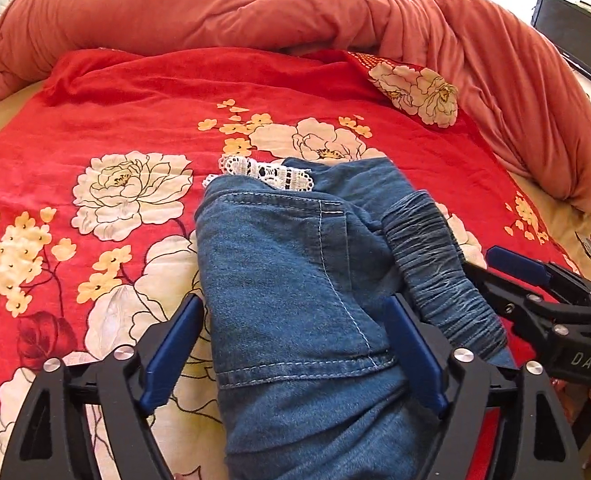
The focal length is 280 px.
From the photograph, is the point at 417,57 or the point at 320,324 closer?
the point at 320,324

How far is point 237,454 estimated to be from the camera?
0.071 meters

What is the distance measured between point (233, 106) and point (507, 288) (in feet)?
1.102

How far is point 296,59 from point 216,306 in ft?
1.411

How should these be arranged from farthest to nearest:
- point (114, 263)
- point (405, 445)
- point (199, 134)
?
point (199, 134), point (114, 263), point (405, 445)

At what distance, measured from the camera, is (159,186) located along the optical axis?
20.5cm

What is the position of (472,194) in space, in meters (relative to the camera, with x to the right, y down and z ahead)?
(0.230, -0.057, 0.304)

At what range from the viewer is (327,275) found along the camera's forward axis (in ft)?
0.439

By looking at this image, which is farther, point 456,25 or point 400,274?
point 456,25

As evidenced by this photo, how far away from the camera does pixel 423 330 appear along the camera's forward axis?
3.33 inches

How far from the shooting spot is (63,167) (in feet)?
0.622

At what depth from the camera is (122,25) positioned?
11.12 inches

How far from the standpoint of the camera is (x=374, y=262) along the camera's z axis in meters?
0.135

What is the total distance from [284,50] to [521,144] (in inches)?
19.34

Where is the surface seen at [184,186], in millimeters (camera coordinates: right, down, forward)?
(-91, -44, 211)

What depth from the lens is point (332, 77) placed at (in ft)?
1.253

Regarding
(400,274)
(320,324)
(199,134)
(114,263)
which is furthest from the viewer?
(199,134)

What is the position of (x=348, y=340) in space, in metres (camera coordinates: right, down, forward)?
(0.020, 0.038, 0.100)

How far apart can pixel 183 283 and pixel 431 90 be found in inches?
16.78

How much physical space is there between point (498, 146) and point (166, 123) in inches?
22.57

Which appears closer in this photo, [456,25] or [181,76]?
[181,76]

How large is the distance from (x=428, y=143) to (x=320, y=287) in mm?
338

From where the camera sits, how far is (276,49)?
0.390 m
